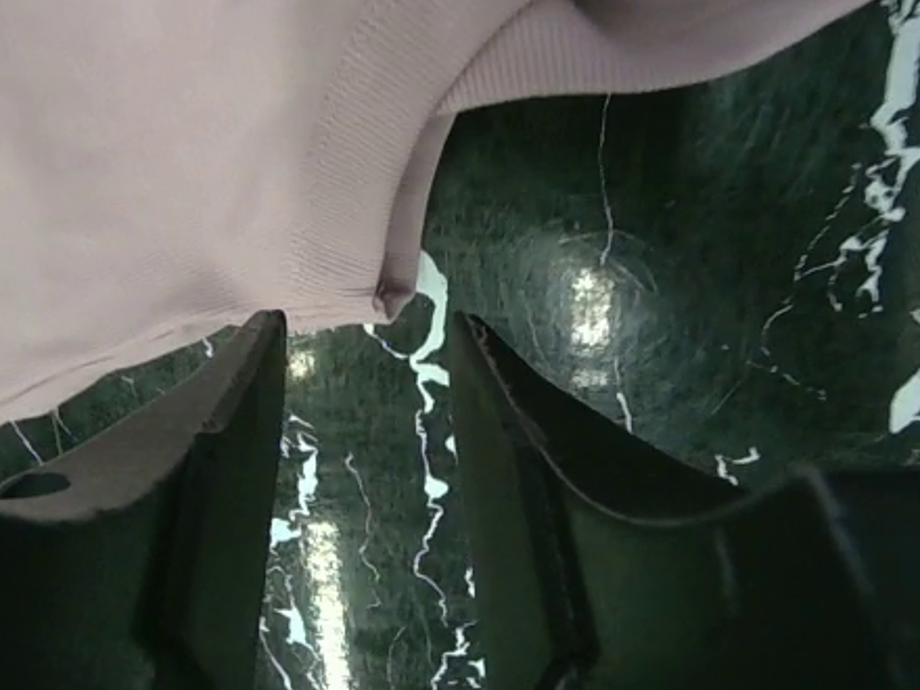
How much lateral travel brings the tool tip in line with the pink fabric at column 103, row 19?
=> 0.070m to the left, approximately.
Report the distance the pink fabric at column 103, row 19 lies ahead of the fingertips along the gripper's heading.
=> Roughly 0.102m.
